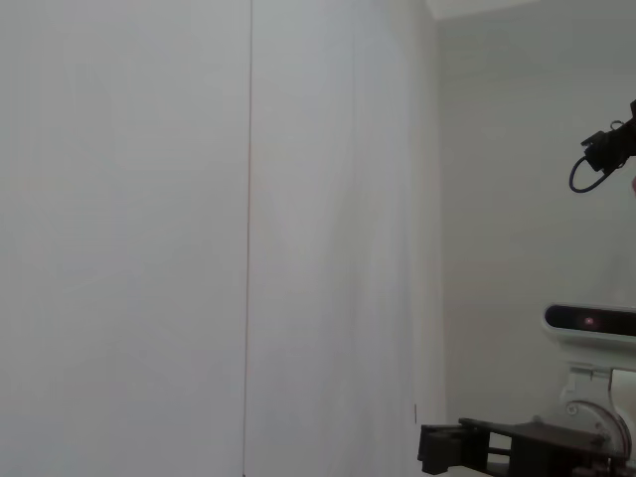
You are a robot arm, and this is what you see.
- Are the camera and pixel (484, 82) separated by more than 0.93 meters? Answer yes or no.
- yes
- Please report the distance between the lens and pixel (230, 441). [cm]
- 63.3 centimeters
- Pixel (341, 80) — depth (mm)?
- 981 millimeters
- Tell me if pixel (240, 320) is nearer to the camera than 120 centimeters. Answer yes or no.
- yes
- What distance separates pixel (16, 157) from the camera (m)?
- 0.422 meters
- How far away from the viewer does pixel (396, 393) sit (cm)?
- 113.0 centimeters
